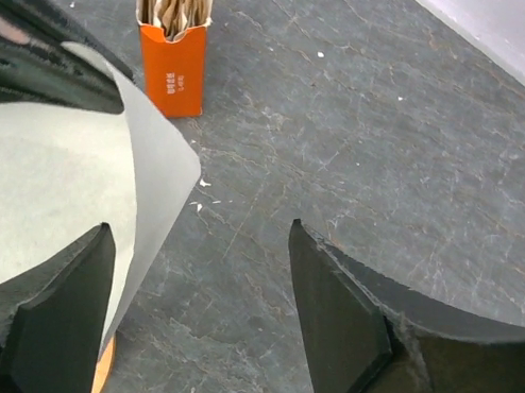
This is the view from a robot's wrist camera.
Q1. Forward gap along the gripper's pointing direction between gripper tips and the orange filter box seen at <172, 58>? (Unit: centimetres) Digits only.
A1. 23.4

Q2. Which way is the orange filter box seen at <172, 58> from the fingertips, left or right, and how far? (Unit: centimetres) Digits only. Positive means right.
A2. -2.6

